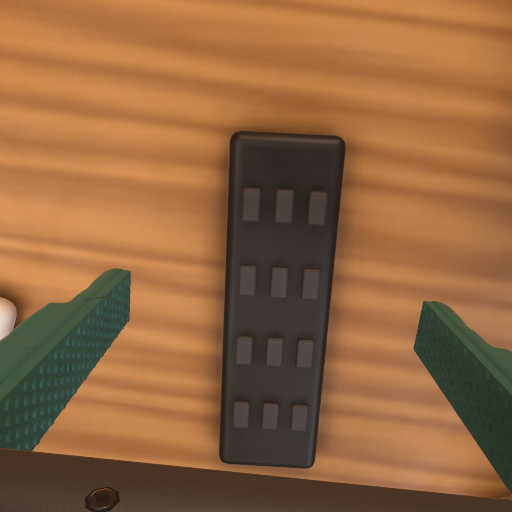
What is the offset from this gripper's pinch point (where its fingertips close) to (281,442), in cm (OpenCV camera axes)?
(0.7, 8.7, 7.0)

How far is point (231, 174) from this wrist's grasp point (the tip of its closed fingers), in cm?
7.6

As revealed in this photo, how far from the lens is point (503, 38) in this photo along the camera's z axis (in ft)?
0.765

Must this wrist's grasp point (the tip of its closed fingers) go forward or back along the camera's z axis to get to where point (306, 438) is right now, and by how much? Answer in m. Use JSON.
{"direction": "forward", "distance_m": 0.069}

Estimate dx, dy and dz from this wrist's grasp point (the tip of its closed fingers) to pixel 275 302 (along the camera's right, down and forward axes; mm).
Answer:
(3, 1, 47)

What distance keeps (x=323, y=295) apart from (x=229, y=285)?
0.169ft

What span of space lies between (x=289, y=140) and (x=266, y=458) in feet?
0.614

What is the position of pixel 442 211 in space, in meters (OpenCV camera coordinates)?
(0.104, -0.025, 0.256)

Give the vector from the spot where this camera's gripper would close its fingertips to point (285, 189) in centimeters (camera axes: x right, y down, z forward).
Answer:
(0.7, -5.8, 2.8)

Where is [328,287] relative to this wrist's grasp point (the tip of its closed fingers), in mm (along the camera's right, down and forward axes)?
(31, -7, 45)

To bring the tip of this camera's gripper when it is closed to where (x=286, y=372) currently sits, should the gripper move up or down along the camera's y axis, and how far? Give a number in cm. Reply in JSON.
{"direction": "down", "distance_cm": 4.2}

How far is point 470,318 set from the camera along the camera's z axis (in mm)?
272

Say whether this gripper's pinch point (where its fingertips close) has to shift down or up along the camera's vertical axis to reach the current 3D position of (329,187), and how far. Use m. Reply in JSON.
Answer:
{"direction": "up", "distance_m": 0.059}

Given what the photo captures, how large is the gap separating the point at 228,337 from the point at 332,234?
0.082m

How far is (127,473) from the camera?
0.234ft

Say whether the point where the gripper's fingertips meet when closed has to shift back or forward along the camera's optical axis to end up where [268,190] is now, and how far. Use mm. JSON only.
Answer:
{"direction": "forward", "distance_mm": 31}

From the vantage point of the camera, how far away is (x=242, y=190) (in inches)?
9.27

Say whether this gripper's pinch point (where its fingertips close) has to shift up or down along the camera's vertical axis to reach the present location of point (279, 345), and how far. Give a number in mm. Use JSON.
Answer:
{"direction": "down", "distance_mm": 25}

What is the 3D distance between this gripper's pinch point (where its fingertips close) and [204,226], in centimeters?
7.8

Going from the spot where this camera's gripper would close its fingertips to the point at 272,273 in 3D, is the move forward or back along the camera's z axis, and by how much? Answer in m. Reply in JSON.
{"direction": "forward", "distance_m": 0.039}
